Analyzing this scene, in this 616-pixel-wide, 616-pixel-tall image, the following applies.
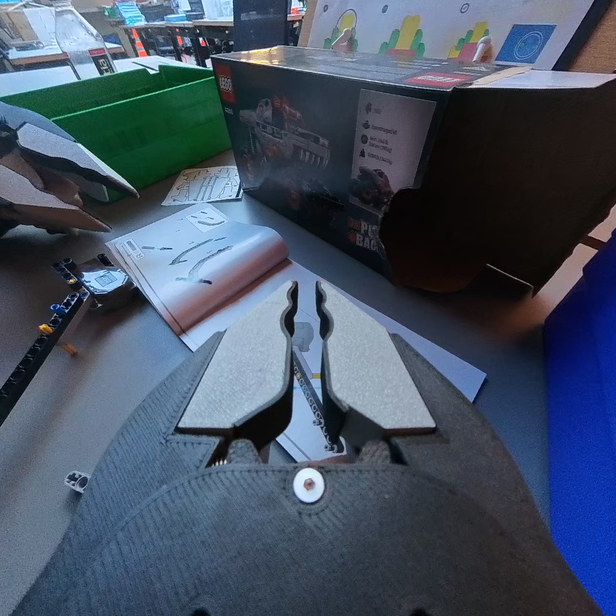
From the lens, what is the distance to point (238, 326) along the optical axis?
99mm

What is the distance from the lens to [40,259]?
0.957ft

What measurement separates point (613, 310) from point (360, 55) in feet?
0.863

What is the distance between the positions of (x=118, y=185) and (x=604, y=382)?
36.5 centimetres

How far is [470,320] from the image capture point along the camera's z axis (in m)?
0.213

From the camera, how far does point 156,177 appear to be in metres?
0.400

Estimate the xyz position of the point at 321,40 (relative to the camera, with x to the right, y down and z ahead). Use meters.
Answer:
(0.018, -0.337, 0.326)

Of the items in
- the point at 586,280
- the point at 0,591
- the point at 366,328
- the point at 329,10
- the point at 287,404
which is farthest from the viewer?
the point at 329,10

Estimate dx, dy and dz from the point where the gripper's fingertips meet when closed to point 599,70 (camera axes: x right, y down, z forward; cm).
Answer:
(21.3, -15.9, 3.5)

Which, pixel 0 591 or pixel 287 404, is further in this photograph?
pixel 0 591

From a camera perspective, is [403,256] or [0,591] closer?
[0,591]

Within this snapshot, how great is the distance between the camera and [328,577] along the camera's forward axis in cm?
3.9

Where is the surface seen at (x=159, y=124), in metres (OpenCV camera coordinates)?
(-0.209, -0.259, 0.365)

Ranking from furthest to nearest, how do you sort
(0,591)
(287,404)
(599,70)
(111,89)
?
(111,89), (599,70), (0,591), (287,404)

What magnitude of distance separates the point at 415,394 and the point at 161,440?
6.6cm

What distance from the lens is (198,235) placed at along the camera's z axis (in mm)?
305

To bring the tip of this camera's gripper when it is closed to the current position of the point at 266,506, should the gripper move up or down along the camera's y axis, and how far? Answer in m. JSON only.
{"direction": "down", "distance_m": 0.050}

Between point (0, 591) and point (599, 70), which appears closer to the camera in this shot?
point (0, 591)

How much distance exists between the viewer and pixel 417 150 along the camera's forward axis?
16.3cm

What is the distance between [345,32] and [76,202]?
36.3 cm

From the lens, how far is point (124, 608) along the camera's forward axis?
0.120 ft

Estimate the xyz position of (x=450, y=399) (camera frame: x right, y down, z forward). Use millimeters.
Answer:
(39, 25, 71)

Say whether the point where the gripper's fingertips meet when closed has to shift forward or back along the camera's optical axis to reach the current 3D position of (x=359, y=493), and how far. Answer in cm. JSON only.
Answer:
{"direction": "back", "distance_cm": 10.4}

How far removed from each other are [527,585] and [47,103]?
67.6cm

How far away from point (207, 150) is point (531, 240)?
47.7 cm

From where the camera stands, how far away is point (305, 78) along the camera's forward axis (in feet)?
0.640

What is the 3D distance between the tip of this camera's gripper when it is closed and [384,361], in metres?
0.080
